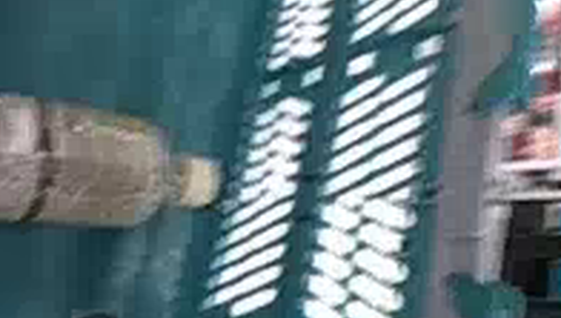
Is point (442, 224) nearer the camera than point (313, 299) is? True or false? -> True
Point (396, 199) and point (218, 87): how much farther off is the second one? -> 14.8 centimetres
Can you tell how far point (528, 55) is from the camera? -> 28.0 centimetres
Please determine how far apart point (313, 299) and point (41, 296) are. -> 16.1 centimetres
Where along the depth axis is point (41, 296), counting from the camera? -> 38.6 centimetres
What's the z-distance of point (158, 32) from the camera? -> 44.2 centimetres
